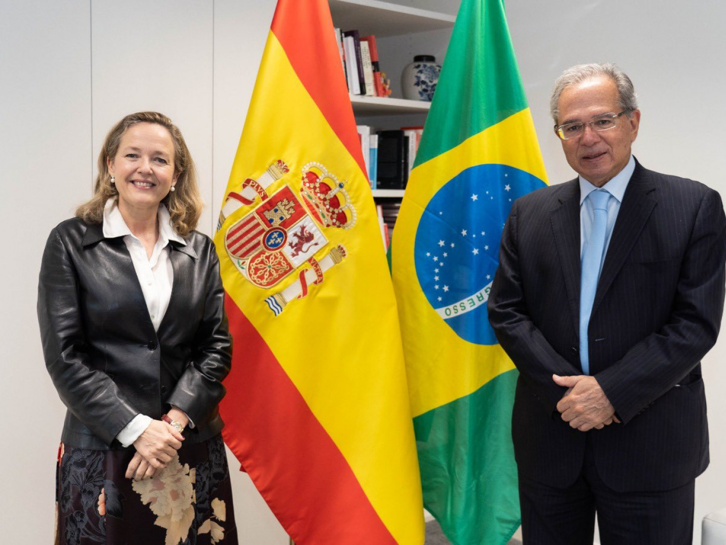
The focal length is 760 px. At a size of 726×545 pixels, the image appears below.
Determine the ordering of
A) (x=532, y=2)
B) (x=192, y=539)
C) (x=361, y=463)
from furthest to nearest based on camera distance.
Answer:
(x=532, y=2) > (x=361, y=463) > (x=192, y=539)

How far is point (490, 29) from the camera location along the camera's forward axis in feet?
7.27

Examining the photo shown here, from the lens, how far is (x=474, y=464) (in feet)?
7.44

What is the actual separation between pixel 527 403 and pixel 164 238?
960 millimetres

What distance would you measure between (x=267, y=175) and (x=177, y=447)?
2.56 ft

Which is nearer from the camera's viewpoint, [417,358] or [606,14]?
[417,358]

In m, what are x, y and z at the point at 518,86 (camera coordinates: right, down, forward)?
(0.45, -0.54, 2.22)

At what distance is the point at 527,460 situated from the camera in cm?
180

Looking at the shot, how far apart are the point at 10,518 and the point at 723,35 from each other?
110 inches

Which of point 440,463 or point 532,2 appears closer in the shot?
point 440,463

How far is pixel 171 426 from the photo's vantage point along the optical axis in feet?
5.65

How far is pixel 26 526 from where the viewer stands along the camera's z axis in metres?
2.51

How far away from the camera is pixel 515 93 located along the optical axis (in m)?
2.20

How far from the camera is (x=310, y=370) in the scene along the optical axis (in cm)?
214

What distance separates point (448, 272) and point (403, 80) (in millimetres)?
1422

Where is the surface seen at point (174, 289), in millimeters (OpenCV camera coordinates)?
(-441, 39, 1795)

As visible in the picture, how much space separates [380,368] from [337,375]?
0.12 m

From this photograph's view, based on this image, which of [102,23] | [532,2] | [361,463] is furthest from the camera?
[532,2]

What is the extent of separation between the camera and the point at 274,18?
2.15 m

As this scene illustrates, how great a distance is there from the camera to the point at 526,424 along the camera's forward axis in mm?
1807

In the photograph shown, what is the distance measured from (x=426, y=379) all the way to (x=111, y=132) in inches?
44.2

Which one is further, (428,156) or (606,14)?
(606,14)

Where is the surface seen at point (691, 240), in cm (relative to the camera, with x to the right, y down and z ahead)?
(70, -7, 163)
